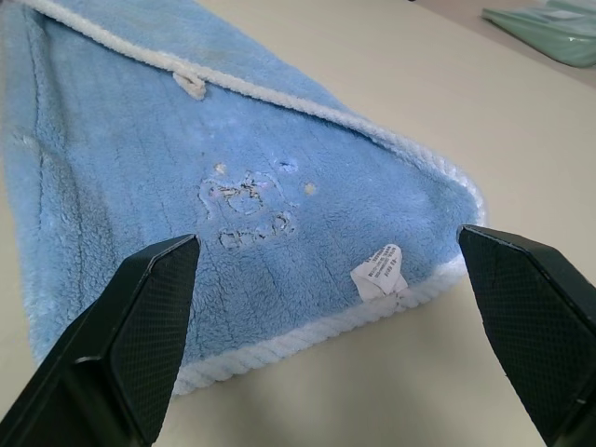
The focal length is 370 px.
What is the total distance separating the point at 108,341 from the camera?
0.188 feet

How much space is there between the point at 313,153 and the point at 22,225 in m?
0.140

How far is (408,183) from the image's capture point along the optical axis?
0.202 m

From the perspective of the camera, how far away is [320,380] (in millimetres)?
127

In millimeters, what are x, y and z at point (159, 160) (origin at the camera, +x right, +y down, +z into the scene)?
(-67, -31, 182)

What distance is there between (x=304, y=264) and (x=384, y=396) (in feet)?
0.189

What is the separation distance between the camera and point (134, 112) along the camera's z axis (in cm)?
20.3

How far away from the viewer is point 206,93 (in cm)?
22.8

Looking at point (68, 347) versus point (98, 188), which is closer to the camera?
point (68, 347)

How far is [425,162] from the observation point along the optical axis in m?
0.214

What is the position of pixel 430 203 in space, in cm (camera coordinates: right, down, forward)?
(7.3, -1.0, 19.4)

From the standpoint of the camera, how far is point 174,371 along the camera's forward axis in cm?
8.0

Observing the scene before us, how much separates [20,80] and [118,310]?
0.211 m

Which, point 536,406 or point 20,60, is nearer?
point 536,406

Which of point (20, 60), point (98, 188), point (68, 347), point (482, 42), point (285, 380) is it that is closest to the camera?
point (68, 347)

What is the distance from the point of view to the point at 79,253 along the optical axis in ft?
0.462

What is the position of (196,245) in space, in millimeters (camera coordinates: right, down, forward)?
(-26, 6, 100)

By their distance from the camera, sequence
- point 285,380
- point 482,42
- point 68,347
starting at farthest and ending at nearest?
point 482,42
point 285,380
point 68,347

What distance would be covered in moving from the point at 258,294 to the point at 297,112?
13.0 centimetres

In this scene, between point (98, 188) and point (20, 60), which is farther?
point (20, 60)

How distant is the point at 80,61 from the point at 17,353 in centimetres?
18.2

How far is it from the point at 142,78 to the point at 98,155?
0.074m

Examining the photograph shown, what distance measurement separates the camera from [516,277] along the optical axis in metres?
0.077
